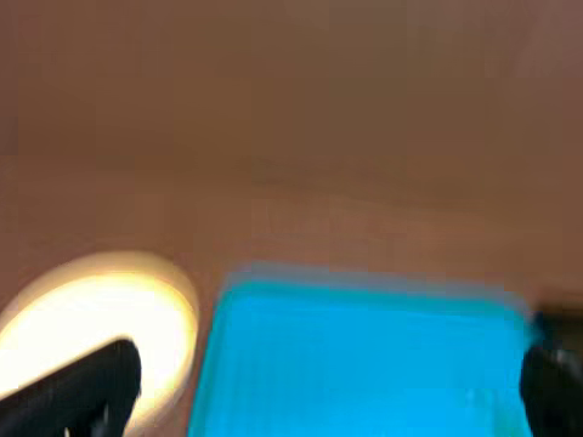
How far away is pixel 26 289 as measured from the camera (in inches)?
18.80

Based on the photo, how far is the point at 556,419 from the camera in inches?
3.02

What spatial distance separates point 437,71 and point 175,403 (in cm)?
54.6

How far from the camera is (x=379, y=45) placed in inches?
21.56

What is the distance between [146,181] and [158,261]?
186mm

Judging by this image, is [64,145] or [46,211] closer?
[46,211]

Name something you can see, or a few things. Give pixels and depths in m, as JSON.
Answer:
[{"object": "plate", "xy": [85, 322], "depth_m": 0.446}, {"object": "tray", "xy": [364, 363], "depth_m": 0.447}]

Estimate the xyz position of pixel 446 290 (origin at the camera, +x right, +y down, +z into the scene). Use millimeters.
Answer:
(225, 105, 553)

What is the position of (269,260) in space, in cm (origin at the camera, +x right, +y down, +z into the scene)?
(-3.0, 5.9, 56.1)

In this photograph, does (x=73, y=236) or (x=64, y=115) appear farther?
(x=64, y=115)

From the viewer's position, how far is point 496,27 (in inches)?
20.58

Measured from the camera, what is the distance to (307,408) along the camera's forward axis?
401mm

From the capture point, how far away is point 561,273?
613 millimetres

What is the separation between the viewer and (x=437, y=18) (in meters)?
0.520

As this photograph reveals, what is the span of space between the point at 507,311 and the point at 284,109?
1.454 ft

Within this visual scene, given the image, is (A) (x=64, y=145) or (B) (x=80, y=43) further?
(A) (x=64, y=145)

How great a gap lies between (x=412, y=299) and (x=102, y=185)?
50.0 cm

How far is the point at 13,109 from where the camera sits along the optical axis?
651 millimetres
